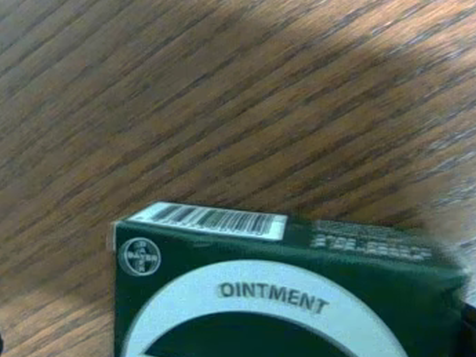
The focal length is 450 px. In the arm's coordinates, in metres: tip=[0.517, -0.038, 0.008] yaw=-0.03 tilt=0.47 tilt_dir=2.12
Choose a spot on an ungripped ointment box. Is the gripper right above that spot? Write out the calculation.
Ungripped ointment box: pixel (286, 305)
Where the gripper would land: (195, 319)
Offset right in the image: about 0.020 m
Offset up in the image: about 0.011 m
Image right, in the arm's axes = (cos(yaw), sin(yaw)) = (cos(-0.03), sin(-0.03)) = (1.000, -0.030)
Image up, in the arm's axes = (-sin(yaw), cos(yaw)) = (0.030, 1.000)
Move = offset right * image right + offset up * image up = 0.020 * (1.000, -0.030) + 0.011 * (0.030, 1.000) = (0.020, 0.010) m
Target = tip + move = (0.517, -0.038) + (0.020, 0.010) = (0.537, -0.028) m
Distance to move = sqrt(0.020^2 + 0.010^2) = 0.022 m
Lined up (within 0.02 m)? 0.022 >= 0.02, so no
